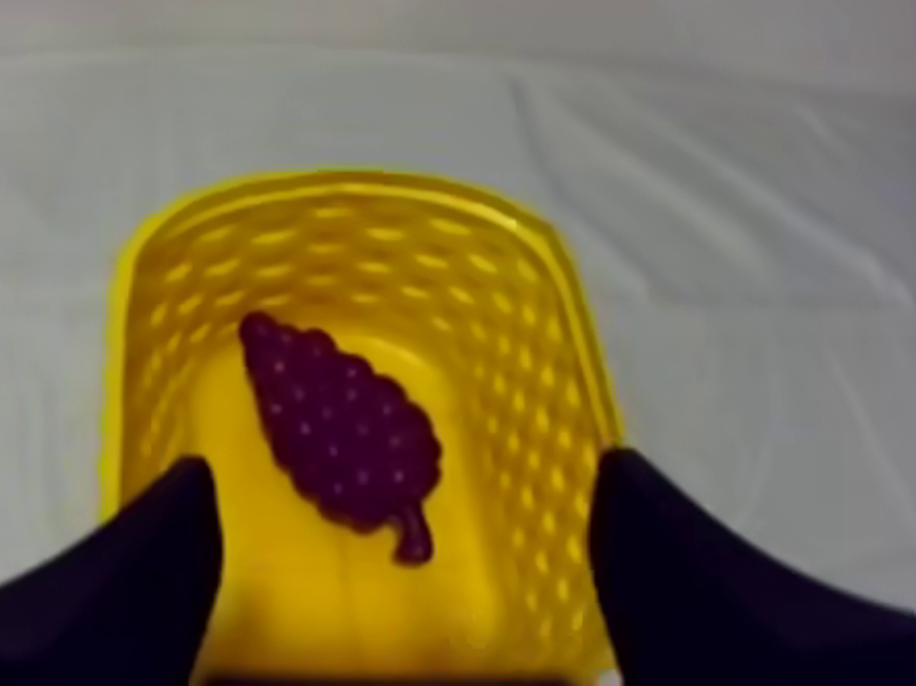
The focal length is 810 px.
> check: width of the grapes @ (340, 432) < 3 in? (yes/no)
Yes.
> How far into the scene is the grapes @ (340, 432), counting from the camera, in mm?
Roughly 329 mm.
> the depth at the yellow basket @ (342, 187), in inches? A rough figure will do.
Roughly 13 in.
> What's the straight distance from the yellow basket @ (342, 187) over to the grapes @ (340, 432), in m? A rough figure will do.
Roughly 0.10 m.
